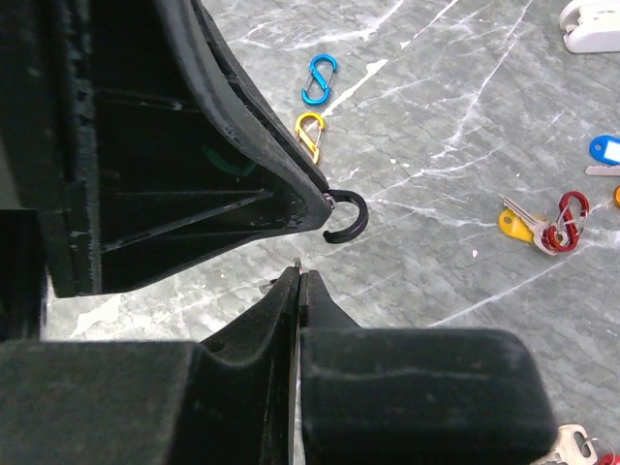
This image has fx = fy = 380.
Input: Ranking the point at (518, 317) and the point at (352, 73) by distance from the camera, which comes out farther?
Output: the point at (352, 73)
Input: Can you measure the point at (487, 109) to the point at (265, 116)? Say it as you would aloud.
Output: two hundred seventy millimetres
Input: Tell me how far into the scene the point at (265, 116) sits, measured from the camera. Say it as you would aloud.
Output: one hundred five millimetres
